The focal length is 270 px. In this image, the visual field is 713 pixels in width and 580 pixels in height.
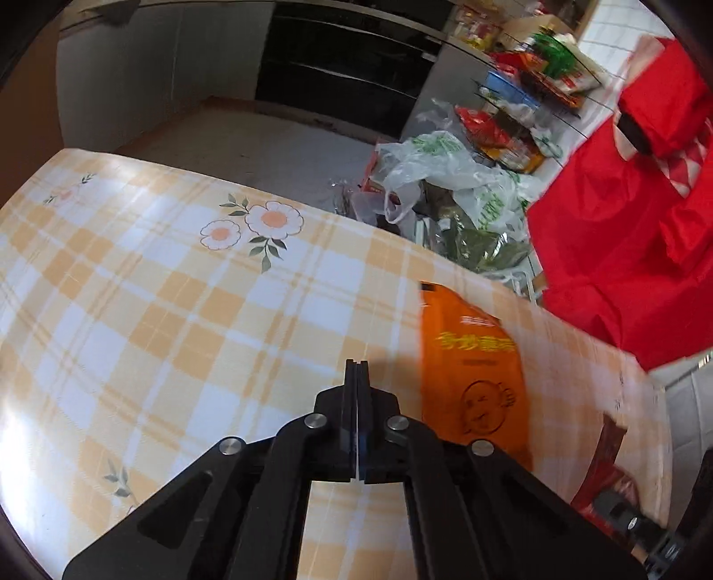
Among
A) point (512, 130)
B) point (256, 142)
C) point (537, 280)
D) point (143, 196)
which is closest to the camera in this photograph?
point (143, 196)

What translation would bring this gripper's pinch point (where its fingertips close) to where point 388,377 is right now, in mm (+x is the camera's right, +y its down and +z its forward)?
(18, 7, 8)

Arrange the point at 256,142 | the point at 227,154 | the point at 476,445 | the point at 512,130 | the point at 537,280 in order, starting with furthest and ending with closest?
the point at 256,142
the point at 227,154
the point at 512,130
the point at 537,280
the point at 476,445

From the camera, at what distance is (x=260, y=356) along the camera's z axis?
4.92 inches

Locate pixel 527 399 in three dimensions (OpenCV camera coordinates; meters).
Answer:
(0.123, 0.072, 0.157)

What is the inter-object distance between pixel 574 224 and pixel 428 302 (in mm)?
403

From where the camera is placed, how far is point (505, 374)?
145 millimetres

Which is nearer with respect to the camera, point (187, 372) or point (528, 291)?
point (187, 372)

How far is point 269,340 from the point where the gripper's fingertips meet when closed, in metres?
0.044

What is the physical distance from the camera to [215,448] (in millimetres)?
61

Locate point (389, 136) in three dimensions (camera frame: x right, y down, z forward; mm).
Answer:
(200, -914, 1369)

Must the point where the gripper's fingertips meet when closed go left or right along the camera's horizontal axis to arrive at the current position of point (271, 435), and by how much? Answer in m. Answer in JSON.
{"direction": "left", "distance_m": 0.036}

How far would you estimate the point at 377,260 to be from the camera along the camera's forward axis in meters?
0.183

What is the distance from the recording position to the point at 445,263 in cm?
20.5

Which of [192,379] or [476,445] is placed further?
[192,379]

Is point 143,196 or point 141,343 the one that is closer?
point 141,343

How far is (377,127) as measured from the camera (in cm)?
133.5

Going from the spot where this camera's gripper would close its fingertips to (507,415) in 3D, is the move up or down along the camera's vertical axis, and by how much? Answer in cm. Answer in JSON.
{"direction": "down", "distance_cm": 3.5}

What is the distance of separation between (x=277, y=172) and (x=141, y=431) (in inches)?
43.94

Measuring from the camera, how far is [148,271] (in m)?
0.127

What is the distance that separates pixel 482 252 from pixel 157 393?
0.780m

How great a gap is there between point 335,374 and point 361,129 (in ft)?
5.178

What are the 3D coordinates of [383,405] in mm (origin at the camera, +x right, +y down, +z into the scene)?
(10, 38, 92)

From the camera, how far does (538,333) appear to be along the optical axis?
198mm

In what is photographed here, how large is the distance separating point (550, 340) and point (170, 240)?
307mm

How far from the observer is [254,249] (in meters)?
0.159

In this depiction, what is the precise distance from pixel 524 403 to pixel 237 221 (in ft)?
0.727
